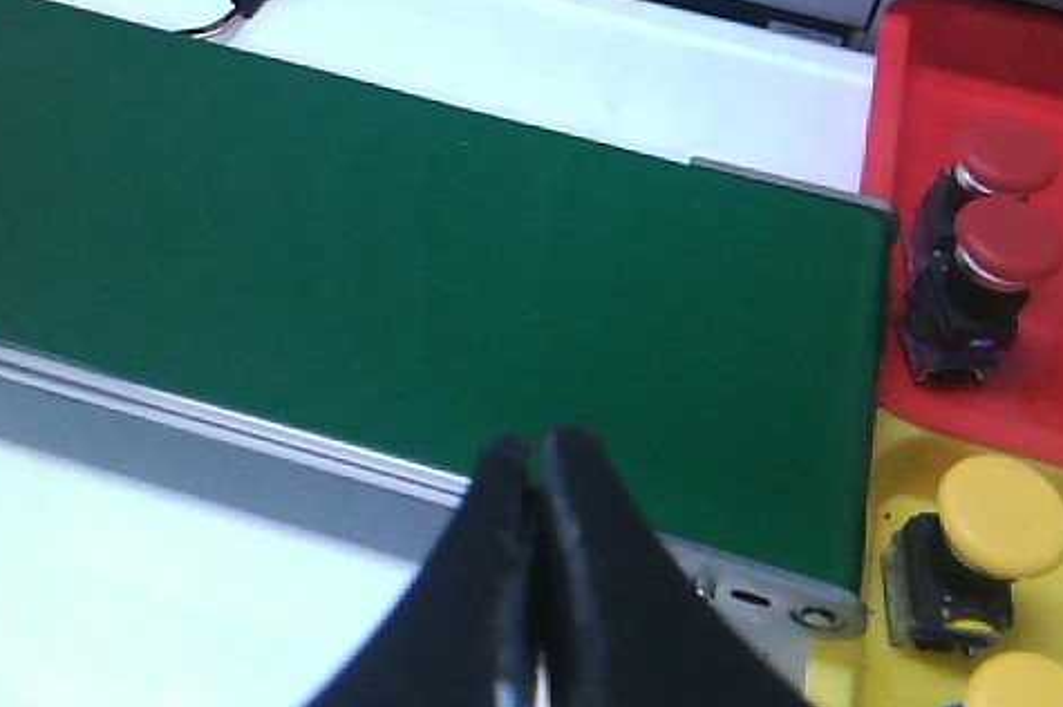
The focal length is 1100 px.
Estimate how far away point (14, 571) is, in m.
0.367
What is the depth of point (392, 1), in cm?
56.4
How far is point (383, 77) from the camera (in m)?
0.529
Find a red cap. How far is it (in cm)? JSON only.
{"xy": [1010, 155], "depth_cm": 41.2}
